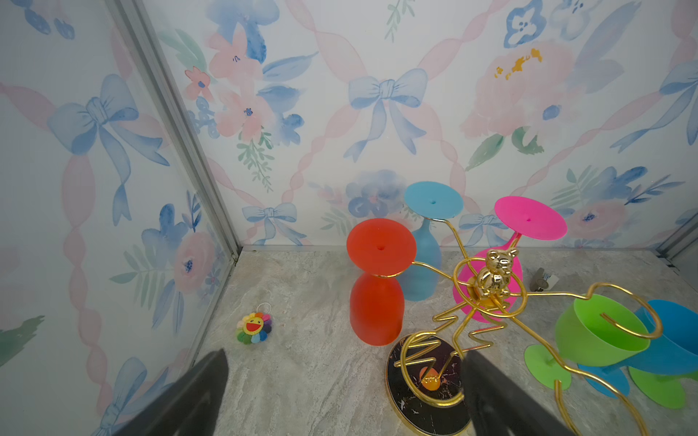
The estimated depth of the surface at column 312, row 414 from the camera is 41.6 cm.
Measured from the camera, the surface at column 97, row 410 is 33.6 cm away.
The actual distance between the surface at column 97, row 410 and the surface at column 179, row 238 is close to 27.2 cm.
In this image, the depth of the surface at column 564, row 275 is roughly 60.4 cm.
The distance from the camera to the surface at column 454, row 85 is 44.9 cm.
From the surface at column 454, row 85 to the surface at column 223, row 113 it is 44.4 cm.
